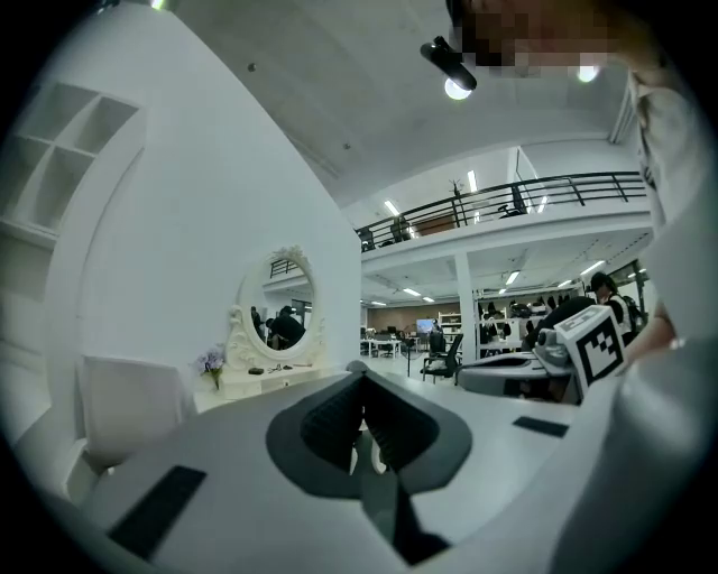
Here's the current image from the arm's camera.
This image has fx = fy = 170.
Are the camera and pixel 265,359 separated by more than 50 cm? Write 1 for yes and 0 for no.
1
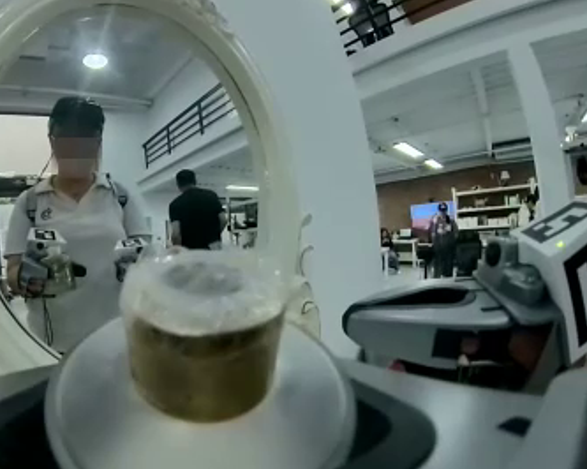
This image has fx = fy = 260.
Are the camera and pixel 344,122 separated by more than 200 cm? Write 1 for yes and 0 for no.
0
